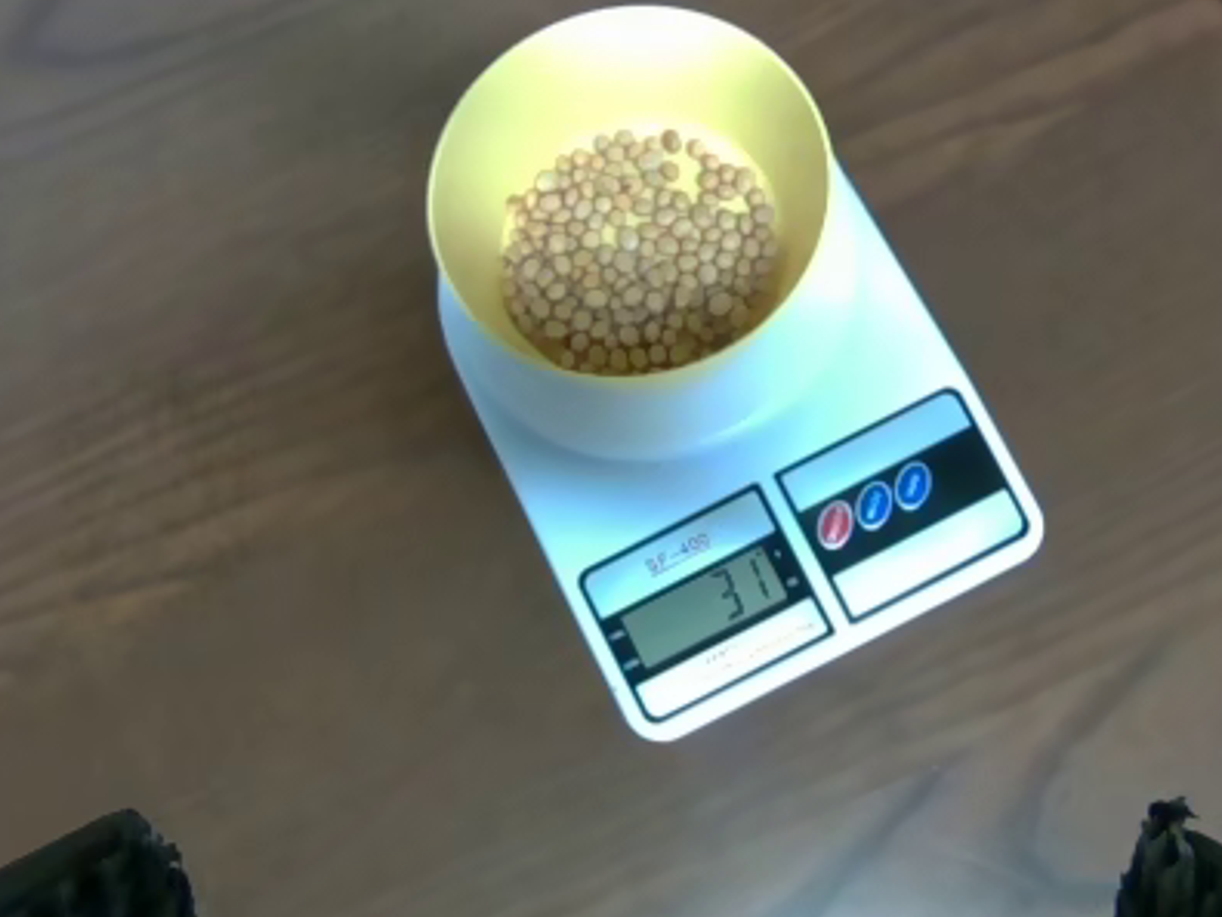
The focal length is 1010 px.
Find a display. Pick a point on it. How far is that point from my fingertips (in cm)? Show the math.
Where the fingertips would meet: at (649, 887), depth ≈ 9.5 cm
Display: at (708, 588), depth ≈ 32.8 cm
Ahead = object depth - fingertip depth = 32.8 - 9.5 = 23.3 cm
Right of the fingertips ≈ 1.7 cm
Down from the fingertips ≈ -1.6 cm
Straight-line distance = sqrt(ahead^2 + right^2 + down^2) = sqrt(23.3^2 + 1.7^2 + (-1.6)^2) = 23.4 cm
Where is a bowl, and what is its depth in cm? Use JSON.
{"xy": [587, 66], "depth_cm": 31.3}
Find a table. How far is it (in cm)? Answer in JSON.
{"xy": [32, 439], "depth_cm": 38.1}
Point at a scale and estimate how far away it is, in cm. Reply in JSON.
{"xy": [930, 344], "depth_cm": 33.5}
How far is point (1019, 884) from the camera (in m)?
0.319
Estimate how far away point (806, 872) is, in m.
0.326
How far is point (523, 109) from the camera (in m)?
0.317
